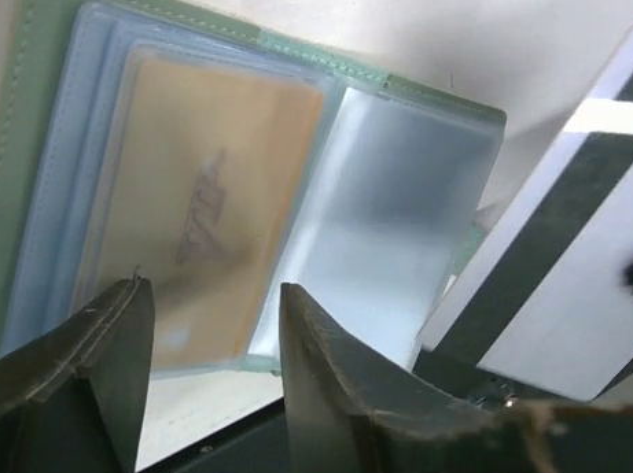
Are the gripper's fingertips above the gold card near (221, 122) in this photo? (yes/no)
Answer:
No
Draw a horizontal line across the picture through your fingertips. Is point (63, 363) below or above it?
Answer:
Below
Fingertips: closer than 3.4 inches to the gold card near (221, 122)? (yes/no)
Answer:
Yes
